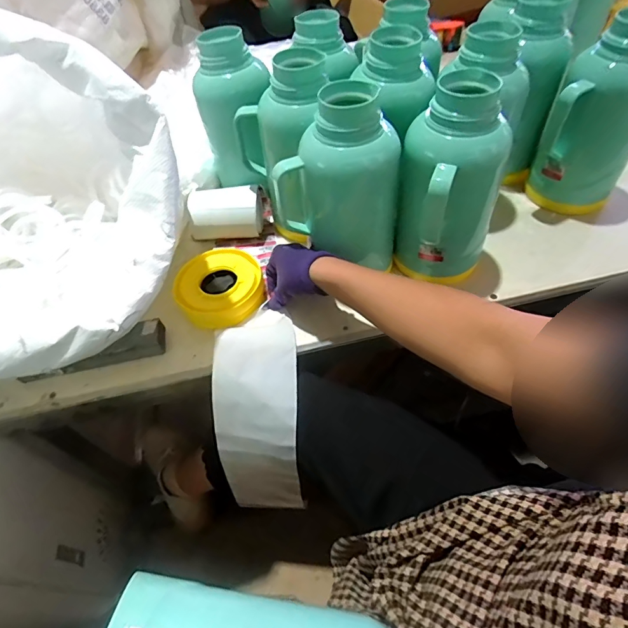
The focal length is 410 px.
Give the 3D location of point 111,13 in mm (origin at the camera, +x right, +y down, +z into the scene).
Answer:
(-337, -500, 680)

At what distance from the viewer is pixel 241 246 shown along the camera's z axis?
693 millimetres

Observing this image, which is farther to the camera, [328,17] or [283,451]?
[328,17]

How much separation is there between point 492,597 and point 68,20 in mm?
899

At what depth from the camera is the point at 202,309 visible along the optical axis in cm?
57.9

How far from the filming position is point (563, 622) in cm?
23.3

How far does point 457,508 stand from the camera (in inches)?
17.01

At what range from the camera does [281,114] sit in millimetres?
563

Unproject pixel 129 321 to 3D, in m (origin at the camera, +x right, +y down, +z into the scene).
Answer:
(-0.183, 0.007, 0.406)

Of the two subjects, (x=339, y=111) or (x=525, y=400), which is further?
(x=339, y=111)

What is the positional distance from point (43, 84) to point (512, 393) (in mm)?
598

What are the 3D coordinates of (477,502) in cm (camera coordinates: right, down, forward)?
(17.0, 19.7, 42.6)

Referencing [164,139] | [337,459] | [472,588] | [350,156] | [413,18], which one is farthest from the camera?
[413,18]

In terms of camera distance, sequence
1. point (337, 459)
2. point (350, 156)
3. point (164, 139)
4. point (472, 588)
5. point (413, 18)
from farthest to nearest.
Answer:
point (413, 18) > point (337, 459) > point (350, 156) > point (164, 139) > point (472, 588)

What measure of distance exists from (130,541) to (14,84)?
80.7 cm

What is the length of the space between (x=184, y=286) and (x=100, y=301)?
206mm

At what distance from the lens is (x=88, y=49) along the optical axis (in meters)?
0.405

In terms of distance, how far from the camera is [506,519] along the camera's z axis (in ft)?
1.317

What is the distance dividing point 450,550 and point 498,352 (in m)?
0.204

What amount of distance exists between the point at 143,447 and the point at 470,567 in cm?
77.3

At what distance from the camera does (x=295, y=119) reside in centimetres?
56.3

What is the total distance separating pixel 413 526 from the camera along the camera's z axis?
459 mm
